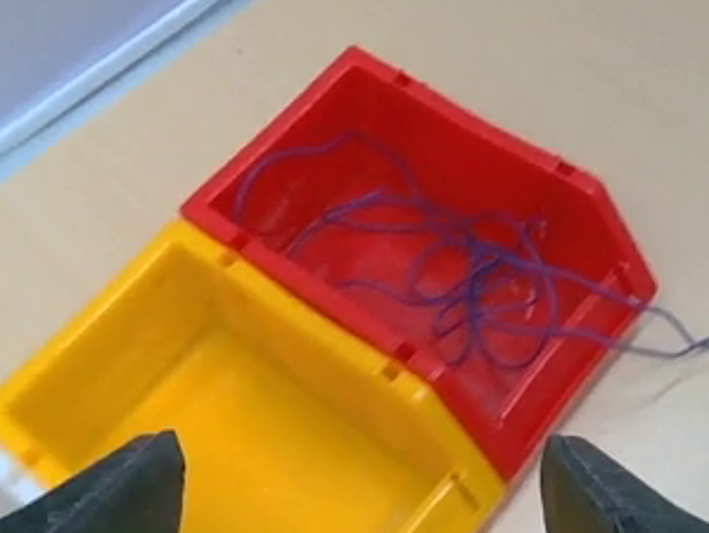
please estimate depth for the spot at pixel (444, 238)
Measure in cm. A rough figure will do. Approximately 48 centimeters.
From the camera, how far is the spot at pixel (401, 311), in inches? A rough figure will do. Approximately 18 inches.
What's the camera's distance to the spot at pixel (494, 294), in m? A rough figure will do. 0.46 meters.
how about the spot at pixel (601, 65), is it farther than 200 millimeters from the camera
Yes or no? yes
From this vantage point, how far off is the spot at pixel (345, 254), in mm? Maybe 477 millimeters.
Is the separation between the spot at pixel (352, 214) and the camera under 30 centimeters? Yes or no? no
